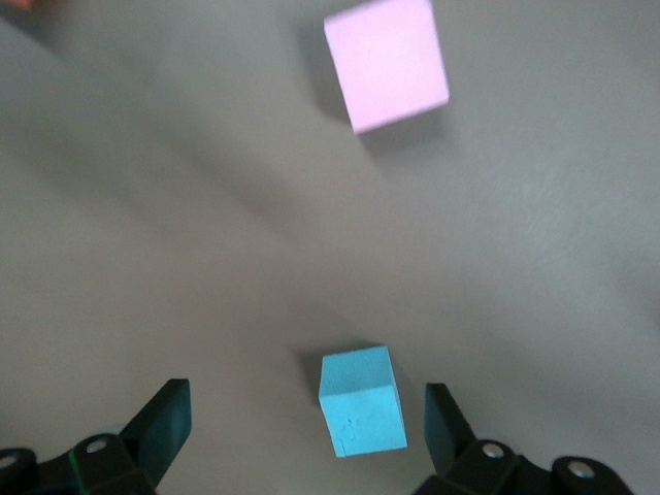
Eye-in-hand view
[INFO] farther object (the pink cube @ [388, 61] | the point at [89, 135]): point at [89, 135]
[INFO] the point at [522, 36] depth (cm): 27.2
[INFO] nearer the camera, the point at [273, 104] or the point at [73, 420]: point at [273, 104]
[INFO] the point at [395, 175] distance to camera (cm): 30.5
